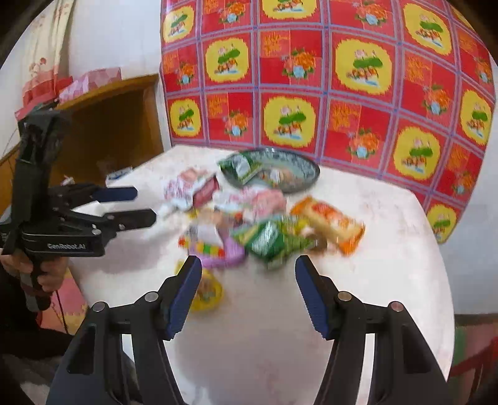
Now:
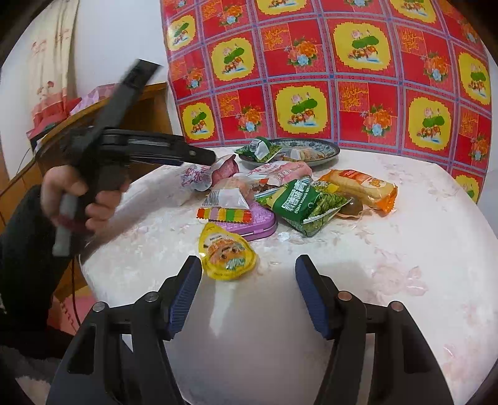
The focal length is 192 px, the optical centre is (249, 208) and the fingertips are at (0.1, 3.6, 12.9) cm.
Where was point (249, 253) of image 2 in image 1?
[218, 288]
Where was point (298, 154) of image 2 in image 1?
[278, 175]
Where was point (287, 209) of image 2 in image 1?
[256, 251]
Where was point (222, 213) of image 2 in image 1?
[200, 247]
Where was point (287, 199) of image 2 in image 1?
[257, 241]
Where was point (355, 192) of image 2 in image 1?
[324, 229]
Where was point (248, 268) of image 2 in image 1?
[218, 301]
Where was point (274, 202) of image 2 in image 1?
[246, 241]
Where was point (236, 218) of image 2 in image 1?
[211, 253]
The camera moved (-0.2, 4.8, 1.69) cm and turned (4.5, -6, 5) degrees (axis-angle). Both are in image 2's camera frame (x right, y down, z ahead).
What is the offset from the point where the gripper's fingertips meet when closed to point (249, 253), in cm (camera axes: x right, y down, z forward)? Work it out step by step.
Same point in image 1: (218, 288)
Lens distortion: too large to triangulate
Depth: about 12.8 cm
Right of the camera = (x - centre x) * depth / focal length = (249 - 249) * 12.8 / 192 = 0.0 cm
Down from the camera = (y - centre y) * depth / focal length = (253 - 208) * 12.8 / 192 = 3.0 cm
Offset = (right, down, depth) - fingertips = (0.0, 3.0, 12.8) - (0.1, 3.6, 12.9) = (-0.1, -0.6, -0.1) cm
Would the fingertips close on that exact spot? yes
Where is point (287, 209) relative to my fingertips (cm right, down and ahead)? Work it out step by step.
Same point in image 1: (256, 251)
Lens distortion: small
With the camera's turn undone = (256, 251) rotated by (-4.5, 6, -5) degrees = (281, 266)
Parallax in y = 266 - 209 = 57 px
Pixels from centre = 266 - 208 = 58 px
Depth = (focal length * move down - pixels from centre * move ahead) / parallax = (192 * 4.8 - 58 * 1.69) / 57 = (921.6 - 98.02) / 57 = 823.58 / 57 = 14.4 cm
Right of the camera = (x - centre x) * depth / focal length = (287 - 249) * 14.4 / 192 = 2.9 cm
Down from the camera = (y - centre y) * depth / focal length = (209 - 208) * 14.4 / 192 = 0.1 cm
Offset = (right, down, depth) - fingertips = (2.9, 0.1, 14.4) - (0.1, 3.6, 12.9) = (2.8, -3.5, 1.5) cm
Would the fingertips close on that exact spot? no
